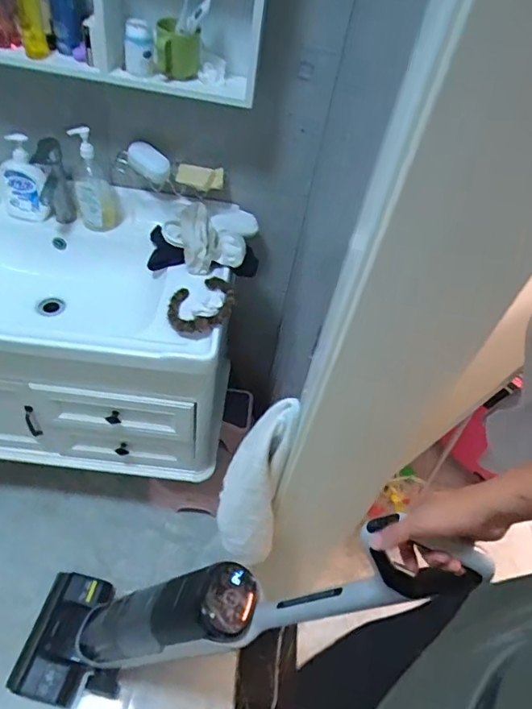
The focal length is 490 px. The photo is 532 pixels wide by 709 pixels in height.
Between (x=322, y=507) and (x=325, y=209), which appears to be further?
(x=322, y=507)

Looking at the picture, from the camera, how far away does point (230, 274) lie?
1.087 meters

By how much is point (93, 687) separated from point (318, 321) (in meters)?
1.102

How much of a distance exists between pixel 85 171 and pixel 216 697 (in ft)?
4.261

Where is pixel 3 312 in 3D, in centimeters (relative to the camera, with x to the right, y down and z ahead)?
(-60.1, -9.7, 113.2)

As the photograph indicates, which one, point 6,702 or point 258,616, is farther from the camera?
point 6,702

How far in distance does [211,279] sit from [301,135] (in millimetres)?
371

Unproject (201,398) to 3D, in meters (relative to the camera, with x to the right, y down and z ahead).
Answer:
(-0.132, 0.091, 1.023)

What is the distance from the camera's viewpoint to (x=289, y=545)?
1511 mm

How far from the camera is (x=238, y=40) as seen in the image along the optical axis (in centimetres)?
86.1

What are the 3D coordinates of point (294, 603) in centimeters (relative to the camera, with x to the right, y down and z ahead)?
(4.5, 39.2, 77.8)

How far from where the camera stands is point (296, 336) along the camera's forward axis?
147.6 centimetres

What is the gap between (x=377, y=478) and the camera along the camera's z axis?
1498 mm

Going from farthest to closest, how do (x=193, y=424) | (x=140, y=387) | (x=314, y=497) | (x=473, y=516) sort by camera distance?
(x=314, y=497)
(x=193, y=424)
(x=140, y=387)
(x=473, y=516)

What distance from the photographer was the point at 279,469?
0.791 m

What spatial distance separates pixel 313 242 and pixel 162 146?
44.5 centimetres

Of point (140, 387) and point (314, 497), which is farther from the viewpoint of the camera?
point (314, 497)

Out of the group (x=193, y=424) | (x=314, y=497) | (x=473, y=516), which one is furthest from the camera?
(x=314, y=497)

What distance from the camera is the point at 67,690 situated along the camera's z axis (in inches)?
46.15

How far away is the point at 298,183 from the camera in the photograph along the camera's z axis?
1152mm

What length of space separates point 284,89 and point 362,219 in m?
0.304

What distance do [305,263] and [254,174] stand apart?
0.256 metres

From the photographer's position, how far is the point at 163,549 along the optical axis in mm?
1439
